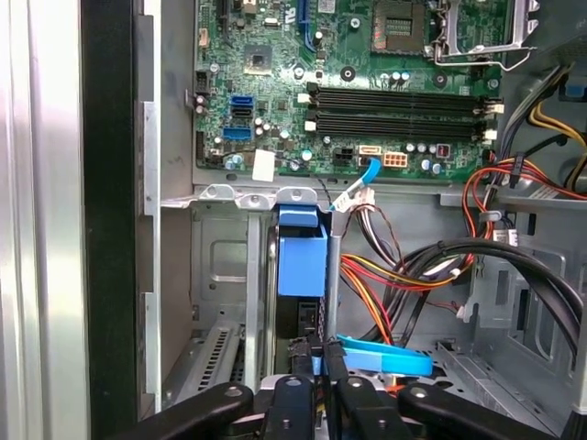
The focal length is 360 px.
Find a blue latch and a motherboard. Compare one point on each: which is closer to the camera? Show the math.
Blue latch: pixel (371, 357), depth ≈ 17.3 cm
Motherboard: pixel (331, 84), depth ≈ 28.9 cm
Compare the depths: 17.3 < 28.9
Closer to the camera: blue latch
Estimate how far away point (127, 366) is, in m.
0.146
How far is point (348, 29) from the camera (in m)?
0.286
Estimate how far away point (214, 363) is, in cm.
24.7
